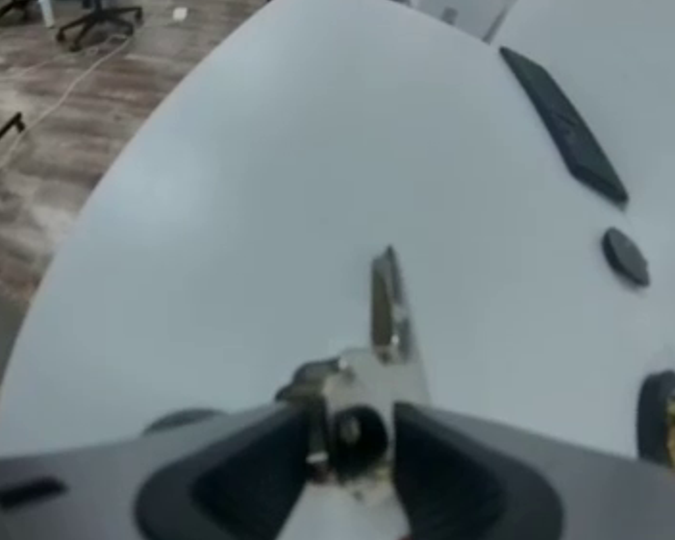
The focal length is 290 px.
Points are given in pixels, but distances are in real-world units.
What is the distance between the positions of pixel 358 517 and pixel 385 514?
0.014 metres

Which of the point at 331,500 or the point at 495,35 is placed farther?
the point at 495,35

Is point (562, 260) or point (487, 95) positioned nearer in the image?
point (562, 260)

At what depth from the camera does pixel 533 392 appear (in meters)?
0.166

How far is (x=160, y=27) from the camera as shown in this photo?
1641mm

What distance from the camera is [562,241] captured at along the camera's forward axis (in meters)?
0.249

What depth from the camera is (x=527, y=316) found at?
19.3 cm

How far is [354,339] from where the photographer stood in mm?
153

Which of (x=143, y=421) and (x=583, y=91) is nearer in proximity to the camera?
(x=143, y=421)

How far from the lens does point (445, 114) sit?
11.35 inches

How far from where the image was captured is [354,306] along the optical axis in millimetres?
162

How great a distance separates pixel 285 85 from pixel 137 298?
0.219 metres

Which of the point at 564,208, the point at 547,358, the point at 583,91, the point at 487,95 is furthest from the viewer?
the point at 583,91

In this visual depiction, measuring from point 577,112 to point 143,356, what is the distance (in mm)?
740

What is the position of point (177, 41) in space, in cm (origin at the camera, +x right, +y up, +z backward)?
(-115.6, 163.3, -159.3)

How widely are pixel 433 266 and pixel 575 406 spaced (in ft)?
0.520

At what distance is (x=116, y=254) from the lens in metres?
0.136

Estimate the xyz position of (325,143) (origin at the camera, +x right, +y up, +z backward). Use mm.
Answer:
(-9, 99, -214)

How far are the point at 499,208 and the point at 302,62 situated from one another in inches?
9.69

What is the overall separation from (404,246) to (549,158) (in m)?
0.310

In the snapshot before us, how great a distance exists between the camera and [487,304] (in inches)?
7.37

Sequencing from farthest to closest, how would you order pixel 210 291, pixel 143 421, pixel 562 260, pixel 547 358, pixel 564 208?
1. pixel 564 208
2. pixel 562 260
3. pixel 547 358
4. pixel 210 291
5. pixel 143 421

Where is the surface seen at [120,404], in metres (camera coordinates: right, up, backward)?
(-0.100, -0.062, -0.108)
